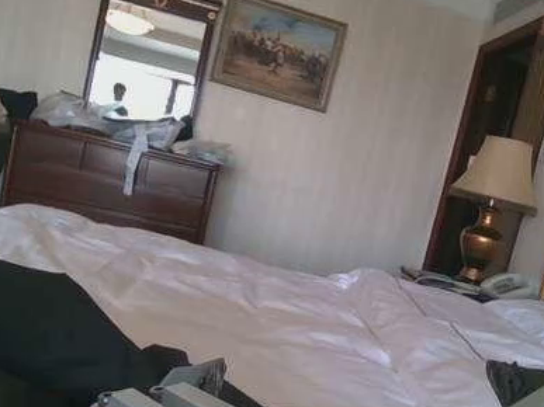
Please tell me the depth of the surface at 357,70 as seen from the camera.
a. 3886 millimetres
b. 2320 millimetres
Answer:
a.
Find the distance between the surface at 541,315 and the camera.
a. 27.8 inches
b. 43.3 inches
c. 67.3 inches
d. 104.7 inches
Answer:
c.
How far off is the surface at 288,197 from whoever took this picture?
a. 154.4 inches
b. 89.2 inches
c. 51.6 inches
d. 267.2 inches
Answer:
a.
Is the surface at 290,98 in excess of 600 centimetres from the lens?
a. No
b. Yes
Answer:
a.
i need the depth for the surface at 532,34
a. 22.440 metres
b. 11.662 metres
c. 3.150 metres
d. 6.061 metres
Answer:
c.
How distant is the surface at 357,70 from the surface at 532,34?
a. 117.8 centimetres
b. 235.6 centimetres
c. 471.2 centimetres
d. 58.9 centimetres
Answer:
a.
